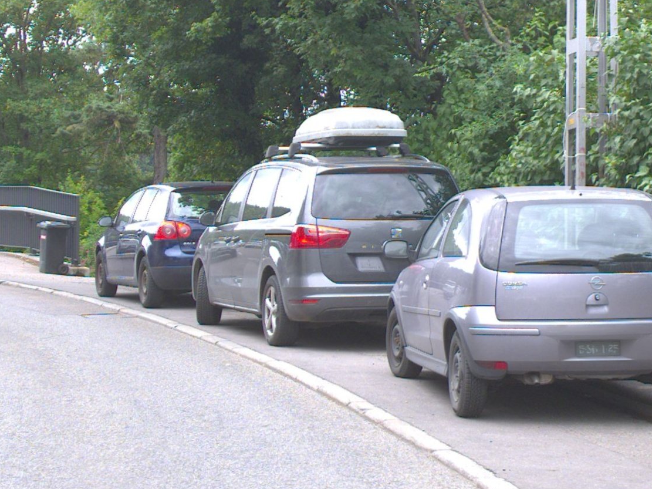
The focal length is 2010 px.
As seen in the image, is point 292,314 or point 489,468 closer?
point 489,468

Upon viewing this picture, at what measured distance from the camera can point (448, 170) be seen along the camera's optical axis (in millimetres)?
17838

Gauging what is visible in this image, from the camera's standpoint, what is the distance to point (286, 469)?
422 inches

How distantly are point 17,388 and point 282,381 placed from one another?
1.99 metres

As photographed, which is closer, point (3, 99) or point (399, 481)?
point (399, 481)

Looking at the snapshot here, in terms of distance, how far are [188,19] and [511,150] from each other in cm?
835

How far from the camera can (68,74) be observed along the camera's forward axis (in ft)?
168

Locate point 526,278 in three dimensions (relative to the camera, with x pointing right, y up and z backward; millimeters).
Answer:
(1219, -205, -12189)

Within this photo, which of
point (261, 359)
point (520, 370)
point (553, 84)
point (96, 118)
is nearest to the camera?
point (520, 370)

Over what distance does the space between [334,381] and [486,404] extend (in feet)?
8.75

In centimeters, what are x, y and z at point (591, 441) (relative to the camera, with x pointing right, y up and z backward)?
(154, -113, -1164)

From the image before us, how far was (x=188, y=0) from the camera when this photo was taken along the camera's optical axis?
2727 centimetres

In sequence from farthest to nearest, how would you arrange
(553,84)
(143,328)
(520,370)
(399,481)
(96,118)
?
(96,118) → (143,328) → (553,84) → (520,370) → (399,481)

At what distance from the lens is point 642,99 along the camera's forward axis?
53.4ft

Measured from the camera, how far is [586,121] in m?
17.1

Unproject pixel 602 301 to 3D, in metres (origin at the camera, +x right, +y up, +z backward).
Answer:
(1.67, -0.34, -12.13)

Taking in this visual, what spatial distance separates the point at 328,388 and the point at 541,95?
4.67 m

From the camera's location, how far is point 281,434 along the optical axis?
12.2m

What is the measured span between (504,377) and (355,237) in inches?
211

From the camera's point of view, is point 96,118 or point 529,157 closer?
point 529,157

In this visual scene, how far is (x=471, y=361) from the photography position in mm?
12441

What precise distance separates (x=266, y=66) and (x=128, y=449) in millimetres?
17623

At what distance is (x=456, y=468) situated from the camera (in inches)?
420
